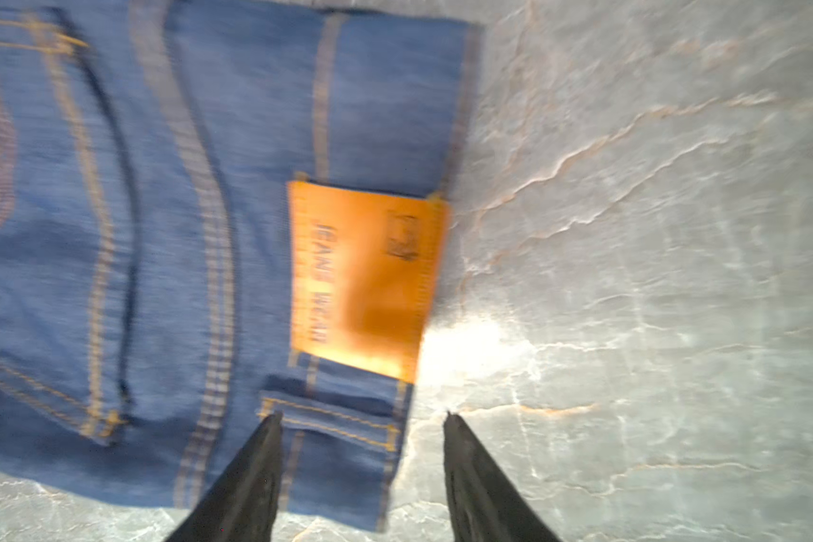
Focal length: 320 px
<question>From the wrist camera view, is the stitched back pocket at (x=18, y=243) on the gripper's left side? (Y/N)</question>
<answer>Y</answer>
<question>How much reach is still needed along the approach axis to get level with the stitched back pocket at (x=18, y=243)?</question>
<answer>roughly 69 mm</answer>
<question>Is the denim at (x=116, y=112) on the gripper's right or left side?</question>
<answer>left</answer>
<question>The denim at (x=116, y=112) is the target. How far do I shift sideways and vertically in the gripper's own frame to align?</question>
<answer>93 mm left and 77 mm up</answer>
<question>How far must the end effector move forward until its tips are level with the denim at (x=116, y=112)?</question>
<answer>roughly 74 mm</answer>
